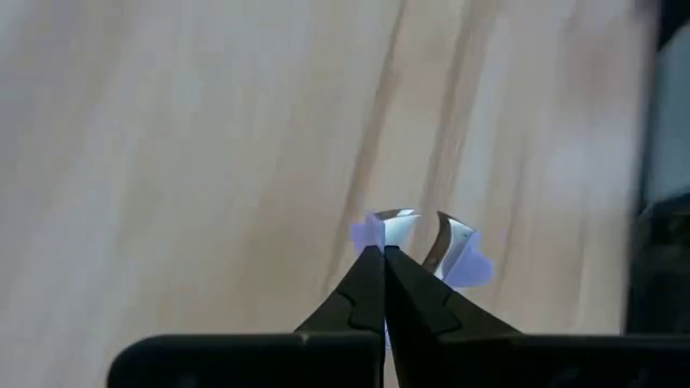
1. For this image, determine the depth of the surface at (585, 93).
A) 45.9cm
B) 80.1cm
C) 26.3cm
C) 26.3cm
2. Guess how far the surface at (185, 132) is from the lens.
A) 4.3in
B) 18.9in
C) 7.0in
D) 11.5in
C) 7.0in
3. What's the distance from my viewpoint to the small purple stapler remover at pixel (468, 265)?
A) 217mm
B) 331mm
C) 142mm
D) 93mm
C) 142mm
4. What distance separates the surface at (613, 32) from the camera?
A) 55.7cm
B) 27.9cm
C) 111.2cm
B) 27.9cm
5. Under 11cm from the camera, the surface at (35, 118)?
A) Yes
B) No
B) No
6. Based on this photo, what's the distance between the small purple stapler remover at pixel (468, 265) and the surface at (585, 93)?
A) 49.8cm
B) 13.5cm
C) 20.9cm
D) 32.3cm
C) 20.9cm
